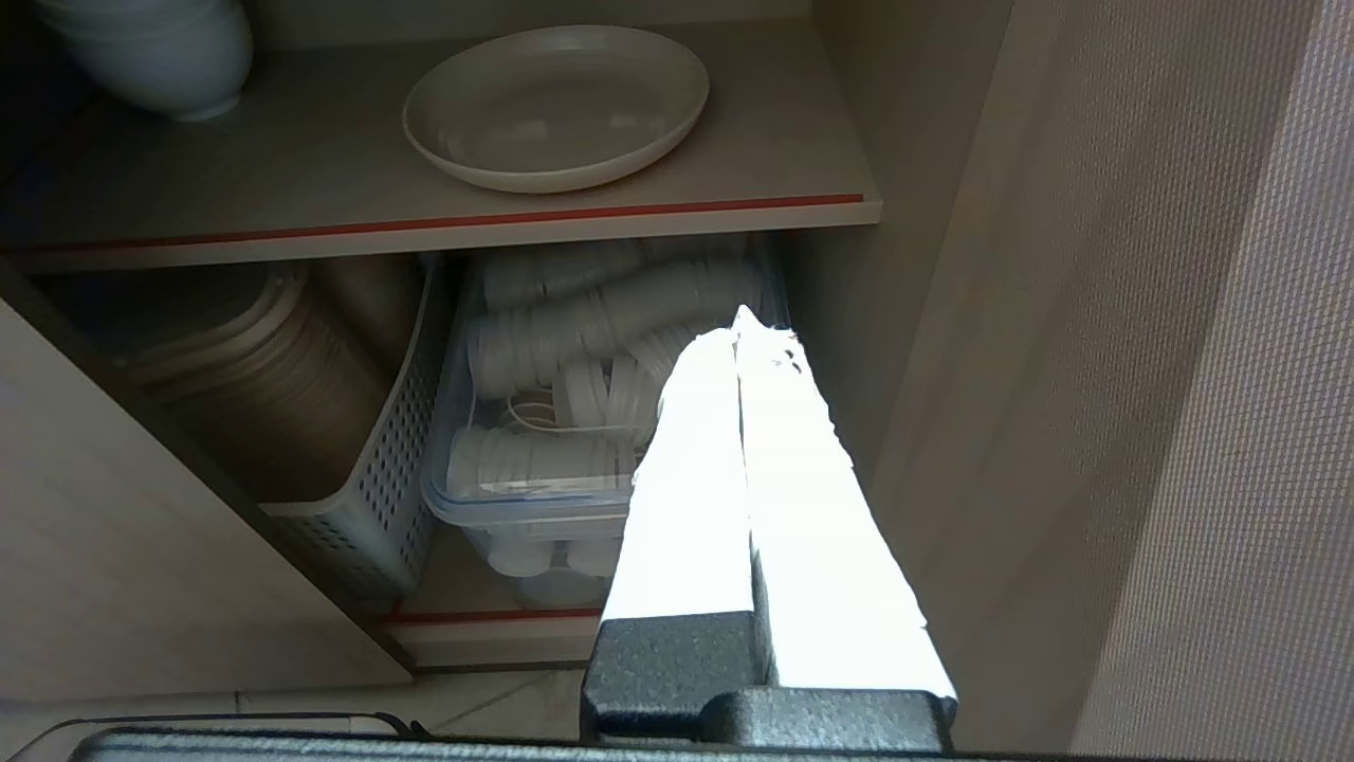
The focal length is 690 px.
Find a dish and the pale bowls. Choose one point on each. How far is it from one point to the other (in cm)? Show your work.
Dish: at (556, 105), depth ≈ 49.0 cm
Pale bowls: at (148, 53), depth ≈ 43.5 cm
Offset in the image plane ≈ 25.3 cm
Depth offset = 49.0 - 43.5 = 5.5 cm
Total distance = sqrt(offset in the image plane^2 + depth offset^2) = sqrt(25.3^2 + 5.5^2) = 25.9 cm
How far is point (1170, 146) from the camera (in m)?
0.168
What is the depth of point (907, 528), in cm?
38.7
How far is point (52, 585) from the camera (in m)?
0.466
